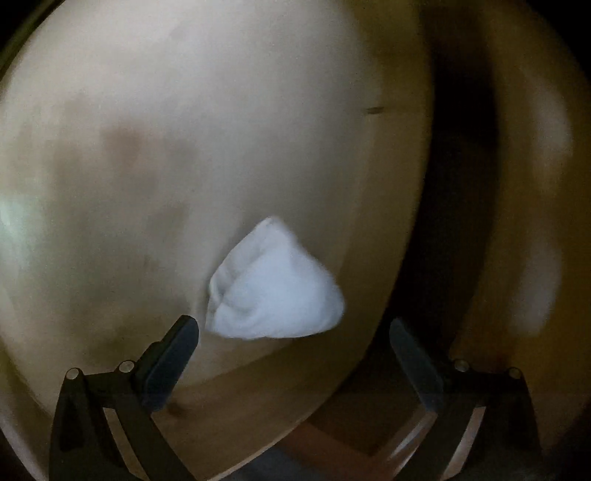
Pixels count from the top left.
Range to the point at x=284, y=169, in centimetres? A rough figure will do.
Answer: Its depth is about 16 cm.
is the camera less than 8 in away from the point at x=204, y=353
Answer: yep
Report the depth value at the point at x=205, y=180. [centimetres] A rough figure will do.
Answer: 12 cm, roughly.
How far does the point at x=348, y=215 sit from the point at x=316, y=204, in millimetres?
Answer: roughly 45 mm
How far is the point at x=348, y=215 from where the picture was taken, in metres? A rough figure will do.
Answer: 0.22 m.
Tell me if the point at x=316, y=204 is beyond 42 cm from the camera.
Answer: nope
